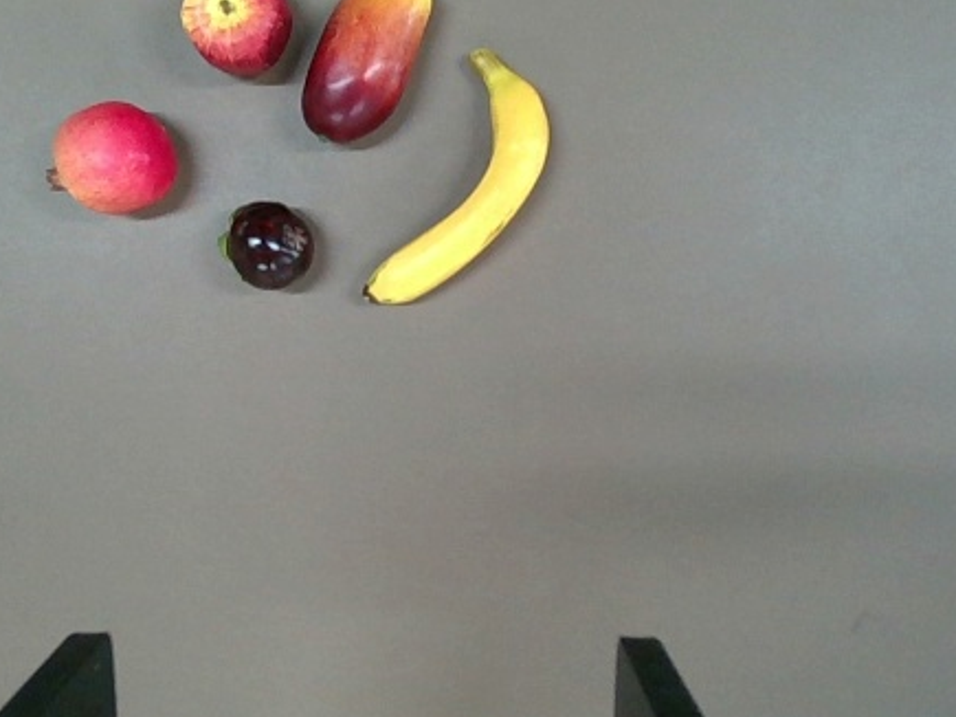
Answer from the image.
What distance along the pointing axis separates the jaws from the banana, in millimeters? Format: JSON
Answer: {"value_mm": 429}
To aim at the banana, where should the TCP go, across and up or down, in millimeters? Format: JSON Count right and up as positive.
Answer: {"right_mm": 43, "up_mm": 113}
